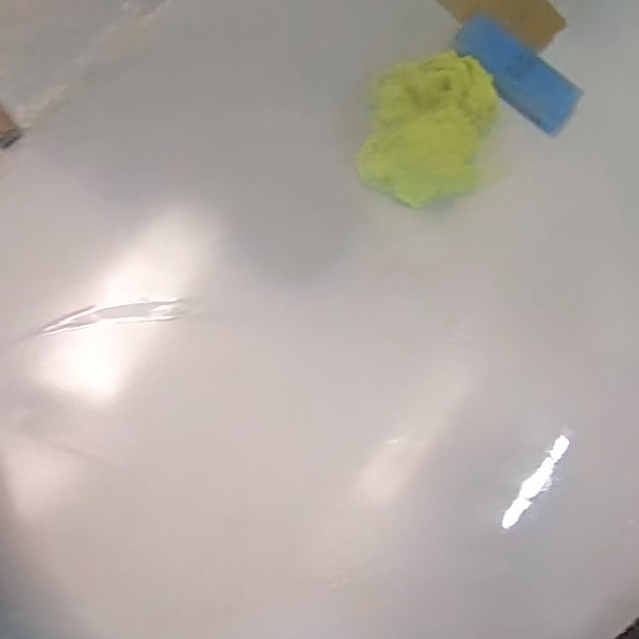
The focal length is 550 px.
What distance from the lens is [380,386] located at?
578mm

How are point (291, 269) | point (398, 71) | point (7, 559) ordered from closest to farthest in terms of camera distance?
point (7, 559), point (398, 71), point (291, 269)

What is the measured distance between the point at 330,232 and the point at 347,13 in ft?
0.674

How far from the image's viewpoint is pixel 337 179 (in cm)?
53.9

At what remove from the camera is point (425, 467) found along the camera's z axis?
577mm

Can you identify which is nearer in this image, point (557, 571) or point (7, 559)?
point (7, 559)

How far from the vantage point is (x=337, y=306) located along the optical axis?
570 millimetres

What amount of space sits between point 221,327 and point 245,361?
44 millimetres

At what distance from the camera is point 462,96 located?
0.506 metres

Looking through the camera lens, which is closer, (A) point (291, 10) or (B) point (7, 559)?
(B) point (7, 559)

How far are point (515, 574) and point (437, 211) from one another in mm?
363

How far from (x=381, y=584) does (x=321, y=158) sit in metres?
0.434

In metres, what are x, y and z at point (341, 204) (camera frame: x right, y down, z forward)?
(0.022, -0.114, 0.541)

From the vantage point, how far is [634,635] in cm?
117.1

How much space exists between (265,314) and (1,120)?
29.9 cm

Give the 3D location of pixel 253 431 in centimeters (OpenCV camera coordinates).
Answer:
(-7.0, 11.8, 57.7)

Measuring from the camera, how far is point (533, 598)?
21.08 inches

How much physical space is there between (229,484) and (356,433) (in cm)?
14.2

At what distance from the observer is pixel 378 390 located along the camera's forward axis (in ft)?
1.900

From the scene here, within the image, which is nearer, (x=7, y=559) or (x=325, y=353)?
(x=7, y=559)

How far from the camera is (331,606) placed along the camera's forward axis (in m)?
0.549

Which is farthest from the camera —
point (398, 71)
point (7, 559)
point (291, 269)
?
point (291, 269)

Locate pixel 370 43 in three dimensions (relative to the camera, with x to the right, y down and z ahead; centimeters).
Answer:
(4.8, -25.9, 51.6)
